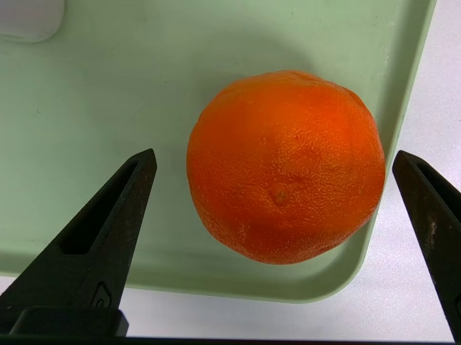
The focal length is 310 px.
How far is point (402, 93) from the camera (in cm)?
14.7
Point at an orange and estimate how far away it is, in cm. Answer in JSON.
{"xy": [285, 167], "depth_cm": 9.0}
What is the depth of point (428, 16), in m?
0.14
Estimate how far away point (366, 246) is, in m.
0.17
